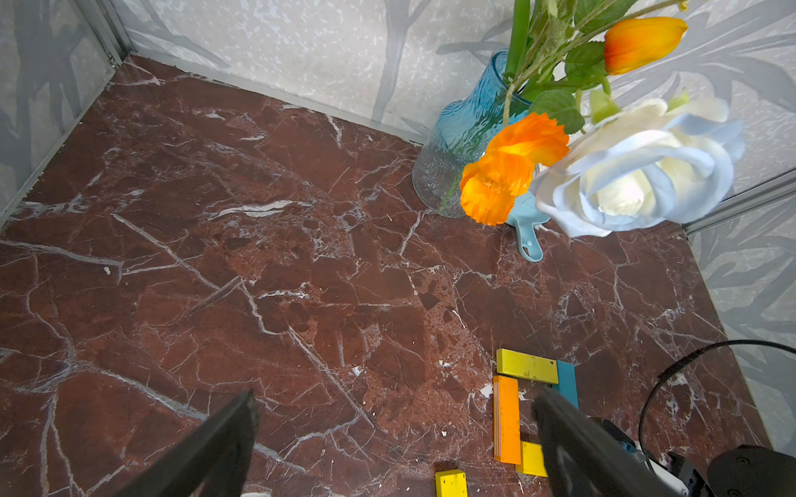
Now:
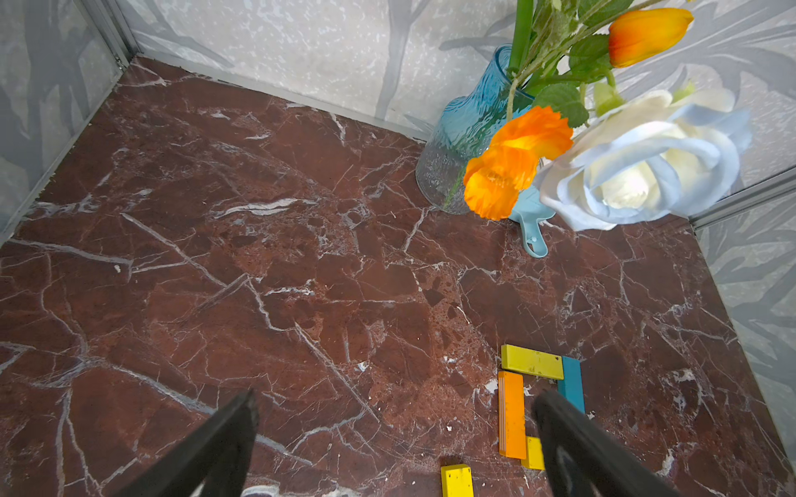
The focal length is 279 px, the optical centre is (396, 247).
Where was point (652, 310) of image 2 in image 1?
[645, 314]
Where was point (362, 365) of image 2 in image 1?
[357, 370]
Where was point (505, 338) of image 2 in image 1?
[501, 342]
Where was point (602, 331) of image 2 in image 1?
[596, 335]
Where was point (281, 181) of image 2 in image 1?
[276, 183]
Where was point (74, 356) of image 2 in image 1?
[60, 360]
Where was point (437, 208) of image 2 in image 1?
[433, 211]
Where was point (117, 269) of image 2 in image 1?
[107, 270]
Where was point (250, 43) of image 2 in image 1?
[246, 43]
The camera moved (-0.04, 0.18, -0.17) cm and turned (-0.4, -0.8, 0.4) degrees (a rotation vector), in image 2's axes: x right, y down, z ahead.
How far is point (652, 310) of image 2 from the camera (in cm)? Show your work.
Match in image 1: (645, 314)
Lens distortion: small
With the camera's turn undone = (645, 314) rotated by (0.4, 0.8, -0.4) degrees = (652, 311)
Disparity in y = 311 - 310 = 1 px, too small to triangulate
Depth by eye ≈ 50.6 cm
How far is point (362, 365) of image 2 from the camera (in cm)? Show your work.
Match in image 1: (357, 370)
Lens distortion: small
With the camera's turn undone = (357, 370) rotated by (0.4, 0.8, -0.4) degrees = (362, 368)
Disparity in y = 368 - 365 = 3 px, too small to triangulate
Depth by eye ≈ 32.8 cm
